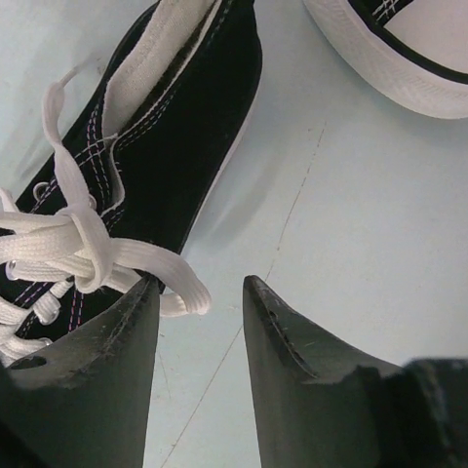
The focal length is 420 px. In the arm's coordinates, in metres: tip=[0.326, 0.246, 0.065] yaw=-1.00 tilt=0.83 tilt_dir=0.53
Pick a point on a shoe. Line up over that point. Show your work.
Shoe: pixel (448, 54)
Spot straight below the gripper: (198, 284)
Error right in the picture ~ 0.104 m
Error up in the picture ~ 0.089 m
Picture right, in the arm's axes = (cos(yaw), sin(yaw)) = (cos(-1.00), sin(-1.00)) = (0.540, -0.841)
Picture up, in the arm's axes = (-sin(yaw), cos(yaw)) = (0.841, 0.540)
Move = error right * picture right + error up * picture up = 0.104 * (0.540, -0.841) + 0.089 * (0.841, 0.540) = (0.131, -0.039) m
Target = tip + move = (0.326, 0.246) + (0.131, -0.039) = (0.457, 0.207) m
Distance to move = sqrt(0.131**2 + (-0.039)**2) = 0.137 m
Lined up before moving (within 0.02 m)? 0.137 >= 0.02, so no
